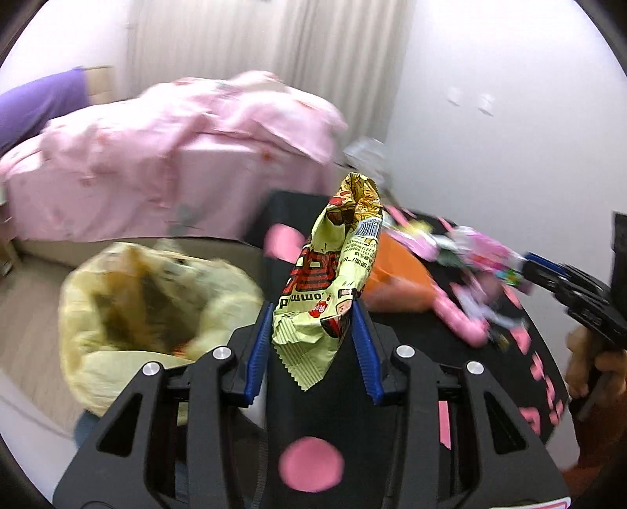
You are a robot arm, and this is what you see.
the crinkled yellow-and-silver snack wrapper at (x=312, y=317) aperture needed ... 1.4 inches.
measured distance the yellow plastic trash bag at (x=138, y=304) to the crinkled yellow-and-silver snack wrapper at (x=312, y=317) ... 11.0 inches.
